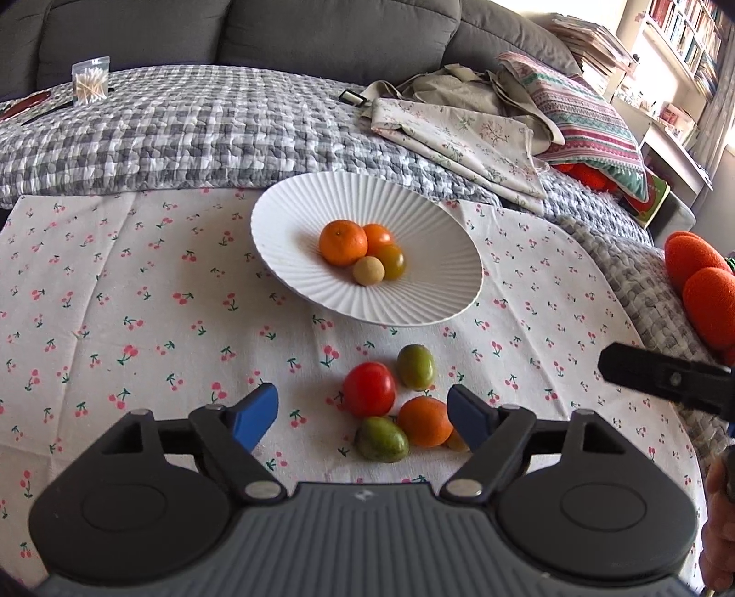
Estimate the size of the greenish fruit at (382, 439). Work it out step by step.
True size ≈ 3.3 cm
Edge pixels: (355, 435), (408, 443)
Size in pixels = √((408 − 355)² + (443 − 435)²) = 54 px
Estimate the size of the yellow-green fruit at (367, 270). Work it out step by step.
True size ≈ 2.6 cm
Edge pixels: (353, 275), (382, 266)
Size in pixels = √((382 − 353)² + (275 − 266)²) = 30 px
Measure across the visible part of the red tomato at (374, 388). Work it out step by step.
True size ≈ 3.3 cm
Edge pixels: (343, 392), (394, 387)
Size in pixels = √((394 − 343)² + (392 − 387)²) = 51 px
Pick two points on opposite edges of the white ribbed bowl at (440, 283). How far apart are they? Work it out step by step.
True size ≈ 20.8 cm
Edge pixels: (253, 210), (481, 286)
Size in pixels = √((481 − 253)² + (286 − 210)²) = 240 px
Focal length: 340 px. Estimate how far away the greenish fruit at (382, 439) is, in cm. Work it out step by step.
Depth = focal length × true size / size in pixels = 340 × 3.3 / 54 = 20.8 cm
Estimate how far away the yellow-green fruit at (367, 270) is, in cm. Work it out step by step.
Depth = focal length × true size / size in pixels = 340 × 2.6 / 30 = 29.5 cm
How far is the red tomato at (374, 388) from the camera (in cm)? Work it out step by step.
Depth = focal length × true size / size in pixels = 340 × 3.3 / 51 = 22.0 cm
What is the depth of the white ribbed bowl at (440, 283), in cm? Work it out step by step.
Depth = focal length × true size / size in pixels = 340 × 20.8 / 240 = 29.5 cm
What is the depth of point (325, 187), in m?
0.347
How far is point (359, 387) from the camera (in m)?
0.212
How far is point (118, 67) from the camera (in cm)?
51.0
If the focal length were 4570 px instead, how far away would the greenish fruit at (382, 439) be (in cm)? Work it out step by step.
Depth = focal length × true size / size in pixels = 4570 × 3.3 / 54 = 279.3 cm
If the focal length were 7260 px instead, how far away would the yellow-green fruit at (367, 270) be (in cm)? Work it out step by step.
Depth = focal length × true size / size in pixels = 7260 × 2.6 / 30 = 629.2 cm
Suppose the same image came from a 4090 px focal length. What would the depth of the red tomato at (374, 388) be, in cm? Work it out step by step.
Depth = focal length × true size / size in pixels = 4090 × 3.3 / 51 = 264.6 cm
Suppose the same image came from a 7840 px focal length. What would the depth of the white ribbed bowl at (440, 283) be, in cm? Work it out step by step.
Depth = focal length × true size / size in pixels = 7840 × 20.8 / 240 = 679.5 cm
